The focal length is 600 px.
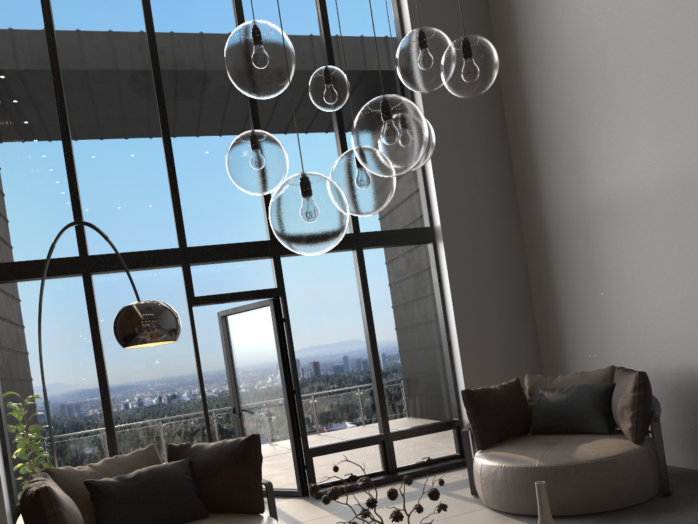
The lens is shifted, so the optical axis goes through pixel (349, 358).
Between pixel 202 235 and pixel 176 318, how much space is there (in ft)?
9.82

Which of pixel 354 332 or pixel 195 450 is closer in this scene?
pixel 195 450

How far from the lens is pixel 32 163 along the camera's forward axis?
5.27m

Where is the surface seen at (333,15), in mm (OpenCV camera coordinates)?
(-159, -3551, 6166)

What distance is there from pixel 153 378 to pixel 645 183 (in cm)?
453

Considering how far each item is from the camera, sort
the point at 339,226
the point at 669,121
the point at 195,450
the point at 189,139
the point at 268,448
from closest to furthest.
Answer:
the point at 339,226 < the point at 195,450 < the point at 669,121 < the point at 189,139 < the point at 268,448

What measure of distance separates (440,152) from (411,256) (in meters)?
1.09

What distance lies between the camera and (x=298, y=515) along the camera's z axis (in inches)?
203

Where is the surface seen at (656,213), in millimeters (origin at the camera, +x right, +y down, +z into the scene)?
(2437, -1155, 4725)

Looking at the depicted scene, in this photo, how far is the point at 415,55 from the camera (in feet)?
6.94

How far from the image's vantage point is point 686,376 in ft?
15.4

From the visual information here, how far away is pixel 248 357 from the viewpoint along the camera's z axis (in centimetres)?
617

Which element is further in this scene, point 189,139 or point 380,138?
point 189,139

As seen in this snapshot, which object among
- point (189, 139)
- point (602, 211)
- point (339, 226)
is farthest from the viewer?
point (189, 139)

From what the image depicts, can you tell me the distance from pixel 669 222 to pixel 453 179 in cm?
225

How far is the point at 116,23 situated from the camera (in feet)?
18.1

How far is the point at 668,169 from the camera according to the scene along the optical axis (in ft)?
15.0

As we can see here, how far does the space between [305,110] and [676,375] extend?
13.9 feet

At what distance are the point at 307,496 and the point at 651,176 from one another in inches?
162

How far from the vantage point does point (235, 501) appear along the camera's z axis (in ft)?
12.4

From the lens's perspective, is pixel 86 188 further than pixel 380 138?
Yes

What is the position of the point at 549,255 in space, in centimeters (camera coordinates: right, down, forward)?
(203, -105, 606)

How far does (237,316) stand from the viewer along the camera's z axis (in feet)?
20.4
